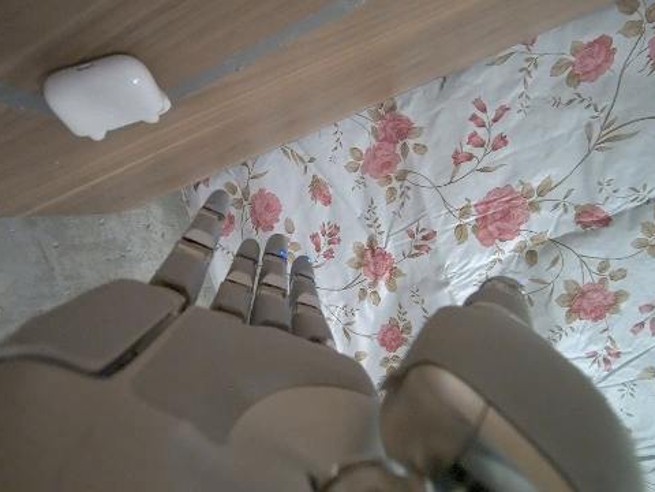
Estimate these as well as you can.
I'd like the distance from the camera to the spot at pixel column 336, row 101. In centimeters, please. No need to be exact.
38 cm
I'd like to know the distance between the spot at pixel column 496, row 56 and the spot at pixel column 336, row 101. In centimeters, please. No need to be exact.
25 cm
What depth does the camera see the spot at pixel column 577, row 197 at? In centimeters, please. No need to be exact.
47 cm
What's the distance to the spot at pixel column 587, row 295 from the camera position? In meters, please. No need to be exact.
0.48 m
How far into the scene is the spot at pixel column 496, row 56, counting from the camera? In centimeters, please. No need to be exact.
45 cm
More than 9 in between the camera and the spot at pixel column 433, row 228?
Yes
